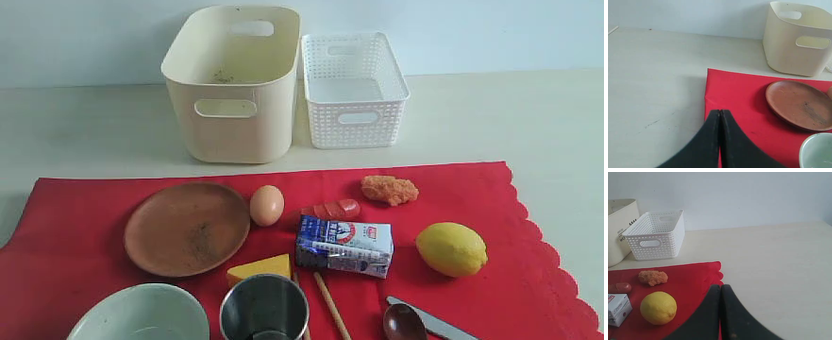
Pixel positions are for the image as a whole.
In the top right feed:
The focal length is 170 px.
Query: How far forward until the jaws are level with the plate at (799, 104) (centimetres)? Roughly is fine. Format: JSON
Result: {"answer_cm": 22}
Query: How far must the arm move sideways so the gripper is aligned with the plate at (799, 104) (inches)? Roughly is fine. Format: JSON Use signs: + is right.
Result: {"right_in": 7}
